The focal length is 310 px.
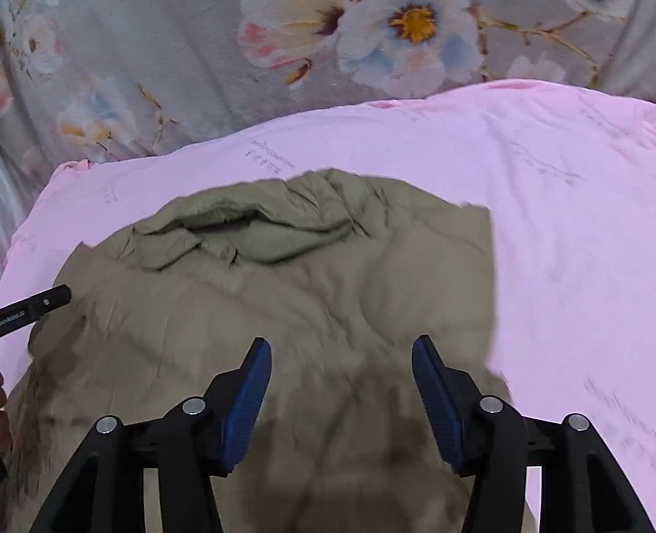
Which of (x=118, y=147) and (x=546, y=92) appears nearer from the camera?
(x=546, y=92)

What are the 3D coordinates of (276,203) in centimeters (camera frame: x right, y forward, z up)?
(-4.8, 28.4, 5.8)

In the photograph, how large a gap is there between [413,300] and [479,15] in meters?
0.405

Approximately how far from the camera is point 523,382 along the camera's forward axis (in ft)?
0.503

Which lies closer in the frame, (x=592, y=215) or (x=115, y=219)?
(x=592, y=215)

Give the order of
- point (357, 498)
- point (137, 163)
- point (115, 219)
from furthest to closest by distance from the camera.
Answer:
point (137, 163), point (115, 219), point (357, 498)

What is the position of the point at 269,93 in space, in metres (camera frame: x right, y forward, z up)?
(-0.097, 0.443, 0.277)

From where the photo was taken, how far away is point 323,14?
323 mm

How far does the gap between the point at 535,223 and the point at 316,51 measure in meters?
0.369

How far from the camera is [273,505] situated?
116 mm

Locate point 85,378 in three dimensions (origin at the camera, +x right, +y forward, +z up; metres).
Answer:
(-0.207, 0.194, -0.094)

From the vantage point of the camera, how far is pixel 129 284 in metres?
0.269

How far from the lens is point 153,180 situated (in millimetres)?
471

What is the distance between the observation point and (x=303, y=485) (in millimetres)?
122

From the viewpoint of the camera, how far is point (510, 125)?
32.9cm

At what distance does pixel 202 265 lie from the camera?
27.2 cm

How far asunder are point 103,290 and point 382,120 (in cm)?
41.0

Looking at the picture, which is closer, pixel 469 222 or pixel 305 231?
pixel 469 222

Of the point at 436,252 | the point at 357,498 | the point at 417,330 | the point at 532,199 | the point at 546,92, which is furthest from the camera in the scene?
the point at 546,92

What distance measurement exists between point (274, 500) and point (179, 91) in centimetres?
56.2

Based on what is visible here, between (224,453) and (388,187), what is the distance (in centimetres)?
24.3

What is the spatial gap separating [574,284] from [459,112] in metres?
0.299

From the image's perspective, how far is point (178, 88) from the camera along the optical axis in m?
0.424
